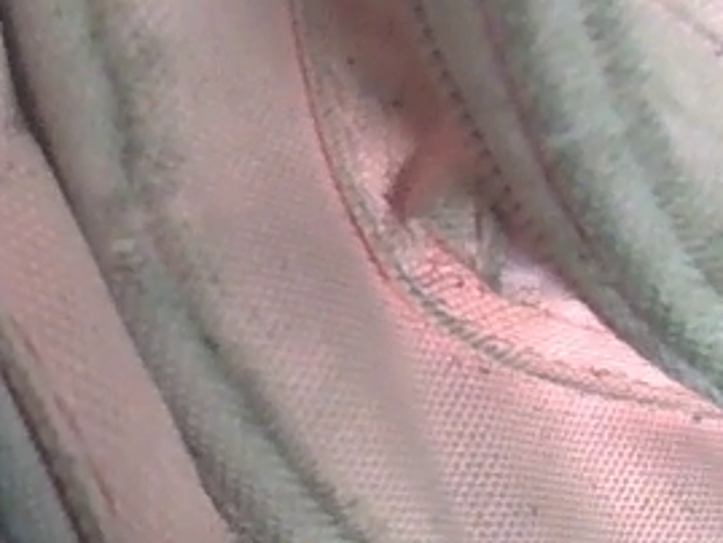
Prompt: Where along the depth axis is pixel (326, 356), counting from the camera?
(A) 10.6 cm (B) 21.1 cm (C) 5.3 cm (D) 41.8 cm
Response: (A)

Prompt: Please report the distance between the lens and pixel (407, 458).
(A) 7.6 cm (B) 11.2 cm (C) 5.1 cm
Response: (B)

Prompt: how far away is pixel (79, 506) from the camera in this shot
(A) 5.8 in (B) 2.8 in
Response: (B)

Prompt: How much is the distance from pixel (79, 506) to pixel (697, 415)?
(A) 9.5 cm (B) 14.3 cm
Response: (A)

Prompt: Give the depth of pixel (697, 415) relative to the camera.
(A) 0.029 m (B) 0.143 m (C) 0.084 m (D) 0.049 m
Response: (B)

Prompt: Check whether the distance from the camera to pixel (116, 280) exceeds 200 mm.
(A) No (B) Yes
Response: (A)

